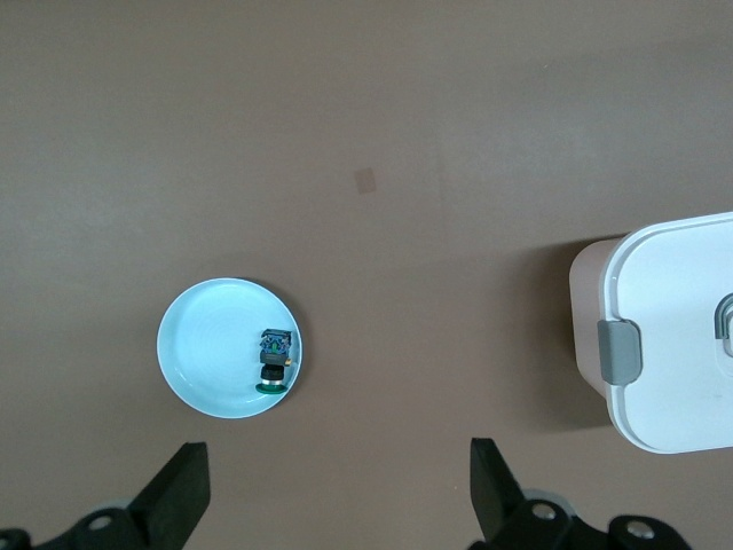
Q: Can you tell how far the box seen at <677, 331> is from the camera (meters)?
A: 0.421
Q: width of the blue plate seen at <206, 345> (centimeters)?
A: 18.7
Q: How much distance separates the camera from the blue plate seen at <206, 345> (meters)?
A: 0.580
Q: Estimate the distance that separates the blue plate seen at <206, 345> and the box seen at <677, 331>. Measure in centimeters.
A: 53.4
